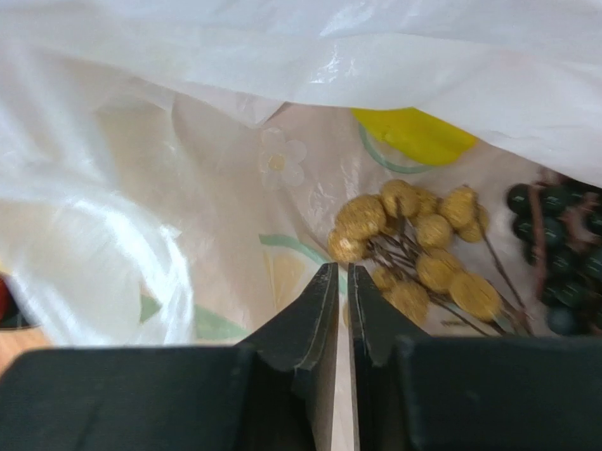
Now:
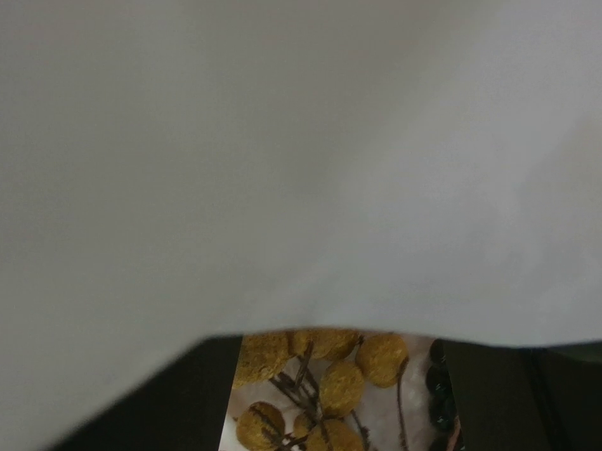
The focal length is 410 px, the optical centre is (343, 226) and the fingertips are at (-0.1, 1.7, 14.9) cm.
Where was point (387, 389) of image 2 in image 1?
[477, 243]
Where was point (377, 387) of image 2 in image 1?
[467, 242]
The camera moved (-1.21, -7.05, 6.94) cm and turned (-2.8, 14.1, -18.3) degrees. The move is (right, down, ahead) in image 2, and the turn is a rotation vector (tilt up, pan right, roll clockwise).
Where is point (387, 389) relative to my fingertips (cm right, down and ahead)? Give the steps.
Same point in image 1: (477, 243)
Lens distortion: small
Corrected for the turn = (477, 243) rotated by (2.8, -14.1, 18.3) degrees = (365, 247)
Disparity in y = 247 − 389 = -142 px
Pixels from centre = 247 − 226 = 21 px
Depth = (focal length × move down − pixels from centre × move ahead) ÷ disparity = (410 × (-7.05) − 21 × 6.94) ÷ (-142) = (-2890.5 − 145.74) ÷ (-142) = -3036.24 ÷ (-142) = 21.4 cm
Right of the camera = (x − centre x) × depth ÷ focal length = (387 − 343) × 21.4 ÷ 410 = 2.3 cm
Down from the camera = (y − centre y) × depth ÷ focal length = (389 − 226) × 21.4 ÷ 410 = 8.5 cm
Offset = (right, down, depth) − fingertips = (2.3, 8.5, 21.4) − (-0.1, 1.7, 14.9) = (2.4, 6.8, 6.5) cm
Is that point where the fingertips would close? no
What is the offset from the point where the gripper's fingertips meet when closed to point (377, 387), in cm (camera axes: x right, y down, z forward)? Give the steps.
Same point in image 1: (467, 242)
Lens distortion: small
Corrected for the turn = (467, 242) rotated by (2.8, -14.1, 18.3) degrees = (356, 243)
Disparity in y = 243 − 387 = -144 px
Pixels from centre = 243 − 226 = 17 px
Depth = (focal length × move down − pixels from centre × move ahead) ÷ disparity = (410 × (-7.05) − 17 × 6.94) ÷ (-144) = (-2890.5 − 117.98) ÷ (-144) = -3008.48 ÷ (-144) = 20.9 cm
Right of the camera = (x − centre x) × depth ÷ focal length = (377 − 343) × 20.9 ÷ 410 = 1.7 cm
Down from the camera = (y − centre y) × depth ÷ focal length = (387 − 226) × 20.9 ÷ 410 = 8.2 cm
Offset = (right, down, depth) − fingertips = (1.7, 8.2, 20.9) − (-0.1, 1.7, 14.9) = (1.8, 6.5, 6.0) cm
Is that point where the fingertips would close? no
